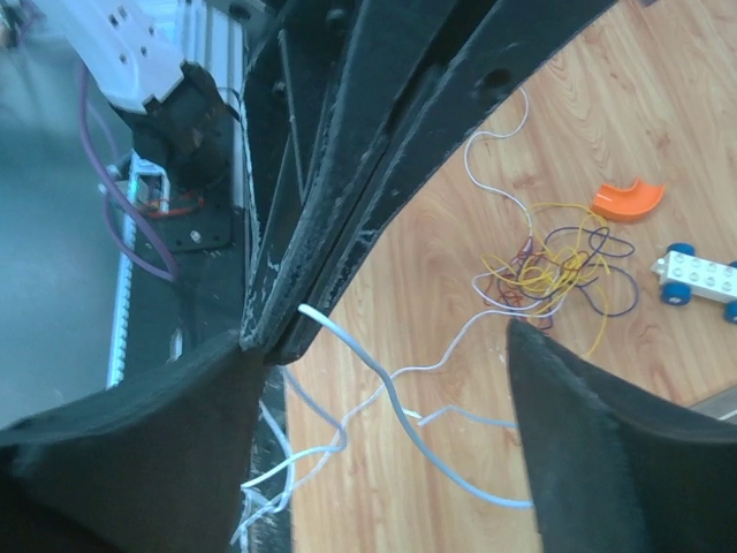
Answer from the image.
is the spot at (663, 33) closer than 28cm to the camera
Write 1 for yes and 0 for no. 0
is the spot at (472, 53) closer than 20cm to the camera
Write 1 for yes and 0 for no. 1
is the spot at (32, 179) closer than 100cm to the camera
Write 1 for yes and 0 for no. 1
is the spot at (149, 81) closer than 90cm to the camera
Write 1 for yes and 0 for no. 1
is the spot at (332, 507) closer than 18cm to the camera
Write 1 for yes and 0 for no. 0
is the spot at (466, 298) closer than 30cm to the camera
Write 1 for yes and 0 for no. 0
